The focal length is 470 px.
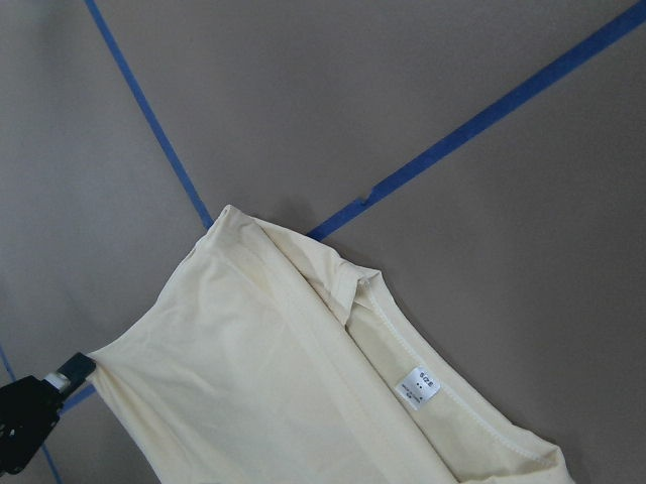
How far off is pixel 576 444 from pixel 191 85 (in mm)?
367

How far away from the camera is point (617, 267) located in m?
0.249

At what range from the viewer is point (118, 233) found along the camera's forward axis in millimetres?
442

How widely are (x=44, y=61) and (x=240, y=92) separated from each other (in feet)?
0.819

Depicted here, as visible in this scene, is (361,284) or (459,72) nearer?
(459,72)

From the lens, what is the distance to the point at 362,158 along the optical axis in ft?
1.017

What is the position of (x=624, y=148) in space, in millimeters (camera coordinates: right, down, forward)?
(155, -47, 240)

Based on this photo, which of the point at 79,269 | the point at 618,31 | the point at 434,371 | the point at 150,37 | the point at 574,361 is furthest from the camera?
the point at 79,269

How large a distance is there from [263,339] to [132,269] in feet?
0.540

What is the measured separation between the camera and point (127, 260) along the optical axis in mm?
441

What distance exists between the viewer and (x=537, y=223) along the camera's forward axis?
0.867 ft

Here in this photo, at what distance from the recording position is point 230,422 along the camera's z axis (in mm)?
381

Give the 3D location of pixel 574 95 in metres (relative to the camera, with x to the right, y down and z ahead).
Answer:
(0.133, -0.077, 0.247)

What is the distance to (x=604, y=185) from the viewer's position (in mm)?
247

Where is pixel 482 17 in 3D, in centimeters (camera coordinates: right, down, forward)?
(9.0, -12.6, 26.3)

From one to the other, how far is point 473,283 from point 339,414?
137mm

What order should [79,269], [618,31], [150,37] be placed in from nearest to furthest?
[618,31] < [150,37] < [79,269]

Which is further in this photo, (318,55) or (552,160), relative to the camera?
(318,55)

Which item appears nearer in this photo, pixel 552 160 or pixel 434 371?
pixel 552 160

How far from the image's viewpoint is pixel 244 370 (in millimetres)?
368

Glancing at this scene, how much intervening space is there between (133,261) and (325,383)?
0.221 metres

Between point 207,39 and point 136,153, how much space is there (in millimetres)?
123

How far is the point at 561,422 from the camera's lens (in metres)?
0.273
